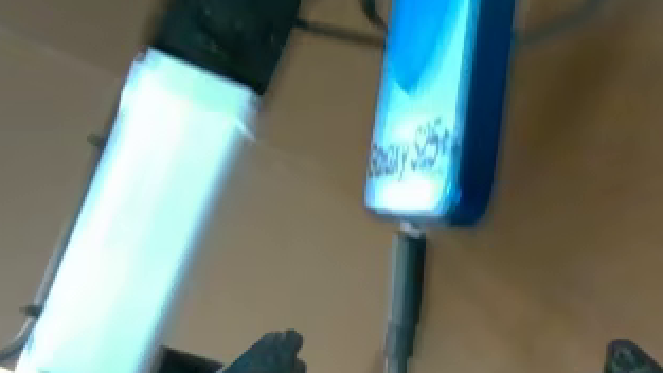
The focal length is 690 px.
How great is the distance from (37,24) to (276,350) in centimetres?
90.6

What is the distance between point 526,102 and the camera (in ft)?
2.830

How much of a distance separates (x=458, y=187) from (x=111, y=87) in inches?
34.30

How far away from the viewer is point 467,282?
83.1 cm

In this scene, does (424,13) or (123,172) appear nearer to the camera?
(424,13)

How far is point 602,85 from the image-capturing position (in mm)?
683

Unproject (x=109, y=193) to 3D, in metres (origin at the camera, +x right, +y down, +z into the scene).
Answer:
(-0.100, 0.002, 0.341)

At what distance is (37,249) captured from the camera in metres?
0.947

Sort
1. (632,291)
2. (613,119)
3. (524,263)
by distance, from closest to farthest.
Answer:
1. (632,291)
2. (613,119)
3. (524,263)

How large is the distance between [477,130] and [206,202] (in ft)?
0.820

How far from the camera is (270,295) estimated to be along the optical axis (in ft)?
3.329

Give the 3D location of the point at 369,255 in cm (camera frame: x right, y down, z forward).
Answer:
(5.9, 9.9, 102.1)

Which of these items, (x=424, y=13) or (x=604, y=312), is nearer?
(x=424, y=13)

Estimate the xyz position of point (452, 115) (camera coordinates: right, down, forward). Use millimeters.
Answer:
(20, -12, 113)

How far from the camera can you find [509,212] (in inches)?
31.07

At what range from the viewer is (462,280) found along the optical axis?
2.783 feet

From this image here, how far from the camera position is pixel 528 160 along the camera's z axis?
0.792 m

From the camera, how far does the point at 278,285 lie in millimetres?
1013

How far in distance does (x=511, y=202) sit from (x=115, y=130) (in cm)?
55.6

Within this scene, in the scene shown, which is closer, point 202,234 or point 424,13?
point 424,13

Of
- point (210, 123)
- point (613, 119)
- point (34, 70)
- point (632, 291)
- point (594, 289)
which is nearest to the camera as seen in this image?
point (210, 123)

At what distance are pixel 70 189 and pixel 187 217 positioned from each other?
0.644m

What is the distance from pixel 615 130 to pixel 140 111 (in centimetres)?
46.7
